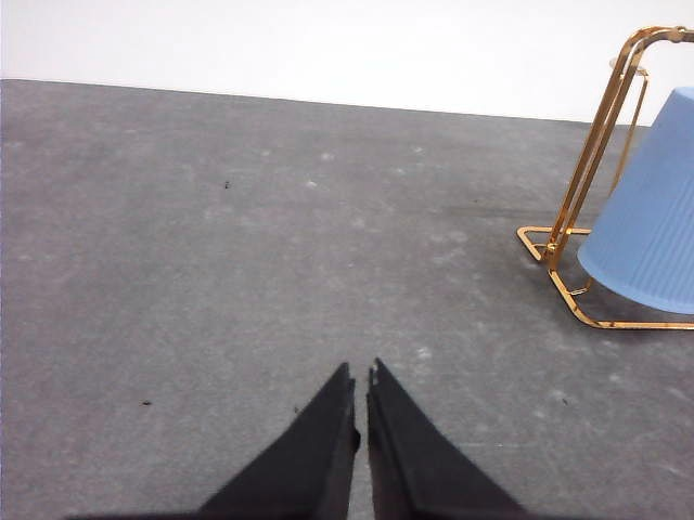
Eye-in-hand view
Question: What distance is the bare grey table located at [217, 239] from the camera at, in centimetres? Just the number.
Answer: 37.5

Question: What distance is pixel [657, 423] from the camera at, in centimetres? Just the number.
Answer: 26.9

Question: What distance is pixel [15, 48] from the camera at, in centimetres? Just the number.
Answer: 62.8

Question: What distance is pixel [592, 103] from the camera at, in centimetres? Just the number.
Answer: 72.0

Question: What distance is pixel [213, 70] from the camera at, in centimetres? Just the number.
Answer: 66.1

Question: What distance is pixel [30, 39] from the camera at, in centimetres? Just the number.
Answer: 62.4

Question: What's the depth of pixel [222, 366] in this frame, in centimetres? Just the number.
Answer: 27.1

Question: Tell me how far it is between the bare grey table located at [217, 239] and pixel [222, 366]. Give it in centimetres. Just the number.
Answer: 13.2

